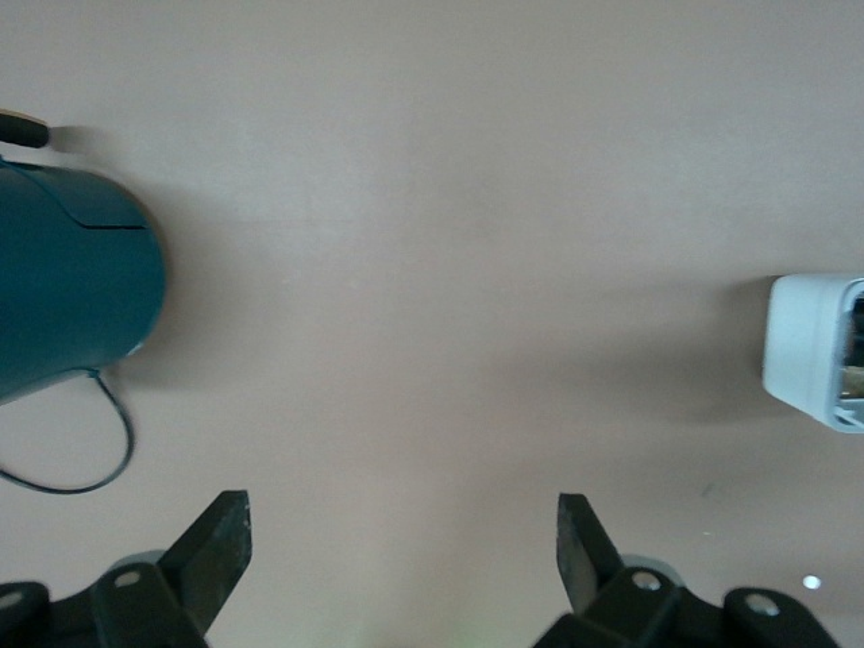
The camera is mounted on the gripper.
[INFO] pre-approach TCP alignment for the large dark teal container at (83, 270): Left: 31 cm; up: 9 cm.
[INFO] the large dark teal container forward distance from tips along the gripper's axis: 31 cm.
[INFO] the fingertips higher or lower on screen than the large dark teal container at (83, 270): Lower.
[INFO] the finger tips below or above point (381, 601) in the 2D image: Above.
